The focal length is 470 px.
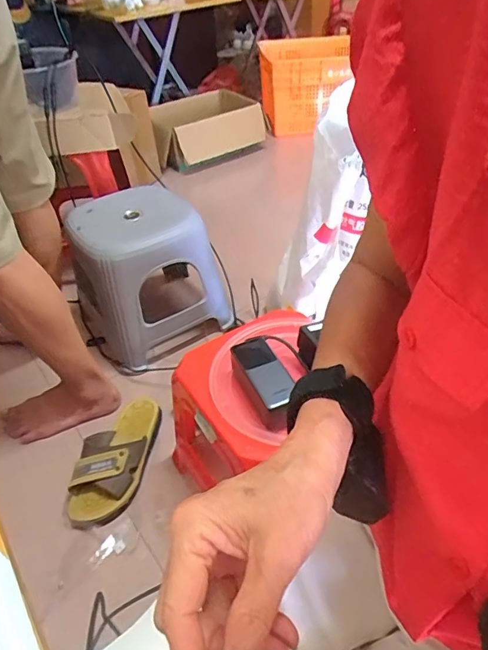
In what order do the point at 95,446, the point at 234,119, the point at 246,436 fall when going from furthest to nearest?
the point at 234,119, the point at 95,446, the point at 246,436

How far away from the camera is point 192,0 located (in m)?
1.921

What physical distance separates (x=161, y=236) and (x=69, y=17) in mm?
1015

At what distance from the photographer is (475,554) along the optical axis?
0.858 ft

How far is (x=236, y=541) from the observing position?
8.72 inches

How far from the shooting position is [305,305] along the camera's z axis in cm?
91.6

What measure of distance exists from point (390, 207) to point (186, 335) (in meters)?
0.927

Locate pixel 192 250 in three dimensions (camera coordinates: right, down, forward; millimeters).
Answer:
(-113, -164, 1036)

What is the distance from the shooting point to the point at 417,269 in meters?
0.294

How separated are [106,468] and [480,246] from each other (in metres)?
0.775

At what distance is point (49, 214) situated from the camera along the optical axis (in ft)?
3.016

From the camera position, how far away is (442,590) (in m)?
0.277

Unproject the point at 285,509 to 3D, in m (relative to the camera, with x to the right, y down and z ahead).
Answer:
(0.020, 0.089, 0.223)

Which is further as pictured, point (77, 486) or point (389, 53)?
point (77, 486)

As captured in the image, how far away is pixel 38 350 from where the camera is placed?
841mm

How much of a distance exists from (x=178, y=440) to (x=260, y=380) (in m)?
0.362

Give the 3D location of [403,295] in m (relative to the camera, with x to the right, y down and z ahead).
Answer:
(0.124, -0.023, 0.358)

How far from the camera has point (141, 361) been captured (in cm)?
111.9

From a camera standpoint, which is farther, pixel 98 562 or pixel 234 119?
pixel 234 119

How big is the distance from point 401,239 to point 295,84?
6.777 feet

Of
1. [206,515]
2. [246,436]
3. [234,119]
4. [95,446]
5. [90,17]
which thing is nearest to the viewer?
[206,515]

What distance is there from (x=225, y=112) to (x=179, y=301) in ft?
3.226

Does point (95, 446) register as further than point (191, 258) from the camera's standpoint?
No
